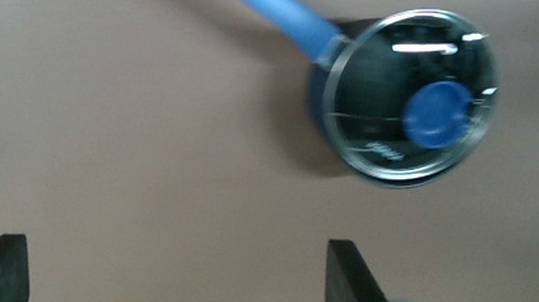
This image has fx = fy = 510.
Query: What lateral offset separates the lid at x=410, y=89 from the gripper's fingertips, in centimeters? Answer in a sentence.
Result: In the left-right direction, the lid at x=410, y=89 is displaced from the claw by 19.8 cm right.
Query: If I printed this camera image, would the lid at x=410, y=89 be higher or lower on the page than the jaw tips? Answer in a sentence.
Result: In the camera image, the lid at x=410, y=89 appears higher than the jaw tips.
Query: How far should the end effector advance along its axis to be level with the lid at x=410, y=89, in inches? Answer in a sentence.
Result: Only counting the approach direction, the lid at x=410, y=89 is forward of the fingertip plane by 12.4 in.
